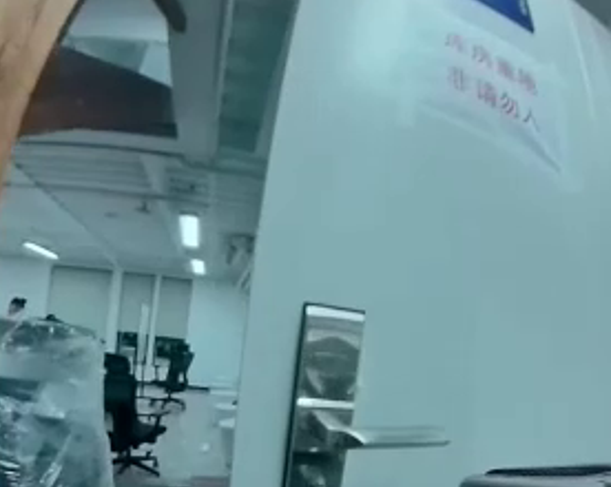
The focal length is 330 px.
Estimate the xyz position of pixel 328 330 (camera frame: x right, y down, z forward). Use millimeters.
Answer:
(24, 88, 336)

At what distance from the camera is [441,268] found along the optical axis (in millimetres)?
389

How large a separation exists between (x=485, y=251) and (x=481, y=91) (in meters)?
0.245

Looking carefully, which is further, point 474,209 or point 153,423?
point 153,423

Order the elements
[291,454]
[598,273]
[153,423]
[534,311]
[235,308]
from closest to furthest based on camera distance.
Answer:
1. [291,454]
2. [534,311]
3. [598,273]
4. [153,423]
5. [235,308]

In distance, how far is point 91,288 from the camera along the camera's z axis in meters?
3.591

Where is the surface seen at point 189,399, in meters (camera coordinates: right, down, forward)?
(-1.316, 1.653, 3.289)

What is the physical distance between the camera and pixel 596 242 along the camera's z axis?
47.9 cm

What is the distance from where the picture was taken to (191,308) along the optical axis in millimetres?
3578

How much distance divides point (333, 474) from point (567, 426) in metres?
0.398

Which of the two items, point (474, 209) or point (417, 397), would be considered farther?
point (474, 209)

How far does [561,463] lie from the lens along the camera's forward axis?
368mm

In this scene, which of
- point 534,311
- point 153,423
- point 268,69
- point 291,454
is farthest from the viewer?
point 153,423

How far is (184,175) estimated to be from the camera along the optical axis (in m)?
2.838

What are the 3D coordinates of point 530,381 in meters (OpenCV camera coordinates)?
(0.317, 0.170, 0.385)

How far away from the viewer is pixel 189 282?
3.684 meters

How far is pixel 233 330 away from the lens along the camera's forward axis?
354.7cm

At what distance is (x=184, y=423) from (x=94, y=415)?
9.369ft

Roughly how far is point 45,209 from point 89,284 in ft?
3.399

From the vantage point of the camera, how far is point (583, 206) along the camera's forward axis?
0.487 m

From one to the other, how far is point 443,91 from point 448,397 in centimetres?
40.4

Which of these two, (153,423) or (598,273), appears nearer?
(598,273)

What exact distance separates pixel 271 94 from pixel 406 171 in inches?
72.23
